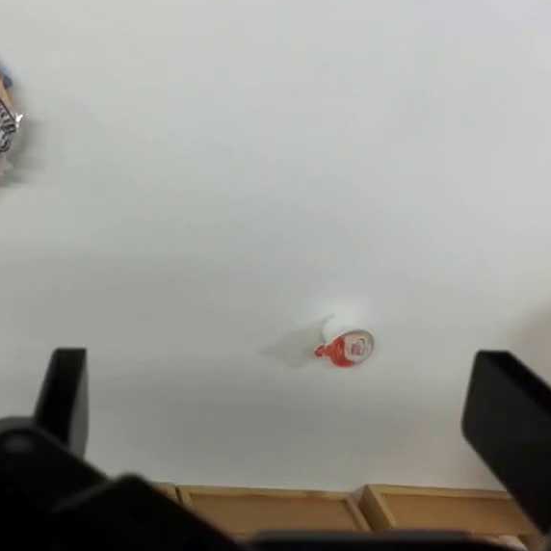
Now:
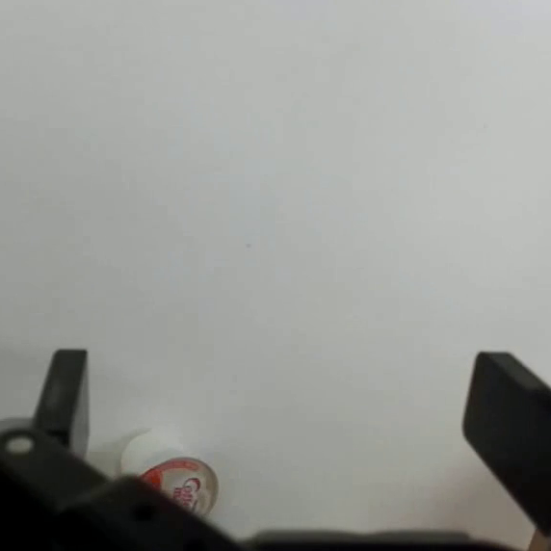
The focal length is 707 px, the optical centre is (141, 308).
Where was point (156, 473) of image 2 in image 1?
[341, 339]
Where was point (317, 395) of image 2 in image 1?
[430, 286]
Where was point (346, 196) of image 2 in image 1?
[438, 182]
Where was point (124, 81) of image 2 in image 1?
[309, 154]
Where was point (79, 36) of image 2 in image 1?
[285, 139]
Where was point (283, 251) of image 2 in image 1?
[403, 217]
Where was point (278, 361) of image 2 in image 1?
[405, 272]
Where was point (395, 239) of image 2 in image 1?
[471, 197]
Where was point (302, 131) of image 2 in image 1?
[408, 154]
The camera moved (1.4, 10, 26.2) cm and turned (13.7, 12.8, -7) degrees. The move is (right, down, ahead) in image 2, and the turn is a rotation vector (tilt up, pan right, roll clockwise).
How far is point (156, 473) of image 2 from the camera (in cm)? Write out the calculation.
Same point in image 1: (341, 339)
Lens distortion: small
Corrected for the turn = (341, 339) rotated by (-13.7, -12.8, 7) degrees = (167, 525)
Disparity in y = 525 − 473 = 52 px
Pixels from centre = 525 − 308 = 217 px
Depth = (focal length × move down − pixels from centre × move ahead) / disparity = (707 × 10 − 217 × 26.2) / 52 = (7070 − 5685.4) / 52 = 1384.6 / 52 = 26.6 cm
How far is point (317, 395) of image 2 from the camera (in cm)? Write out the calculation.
Same point in image 1: (430, 286)
Lens distortion: small
Corrected for the turn = (430, 286) rotated by (-13.7, -12.8, 7) degrees = (253, 479)
Disparity in y = 479 − 395 = 84 px
Pixels from centre = 479 − 308 = 171 px
Depth = (focal length × move down − pixels from centre × move ahead) / disparity = (707 × 10 − 171 × 26.2) / 84 = (7070 − 4480.2) / 84 = 2589.8 / 84 = 30.8 cm
